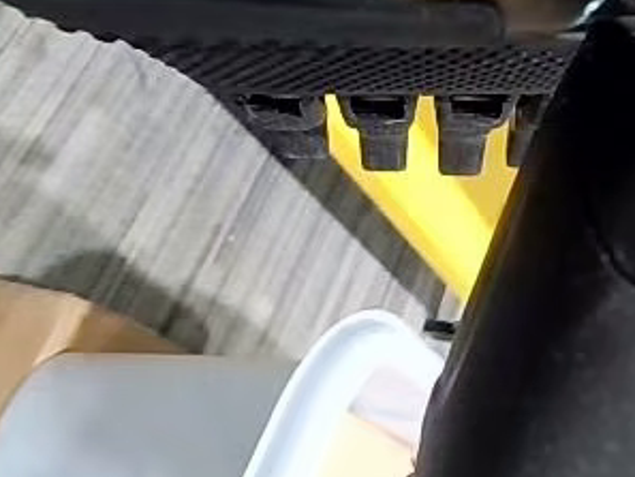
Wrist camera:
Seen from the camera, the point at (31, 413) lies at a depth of forty-nine centimetres.
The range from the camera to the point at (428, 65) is eight centimetres.
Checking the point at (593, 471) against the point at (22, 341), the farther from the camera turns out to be the point at (22, 341).
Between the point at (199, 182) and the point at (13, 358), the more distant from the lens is the point at (199, 182).
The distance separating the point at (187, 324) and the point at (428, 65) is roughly seventy-six centimetres.
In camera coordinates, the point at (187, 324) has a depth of eighty-two centimetres.
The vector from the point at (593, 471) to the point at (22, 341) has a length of fifty-six centimetres.
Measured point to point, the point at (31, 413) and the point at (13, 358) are eight centimetres apart.
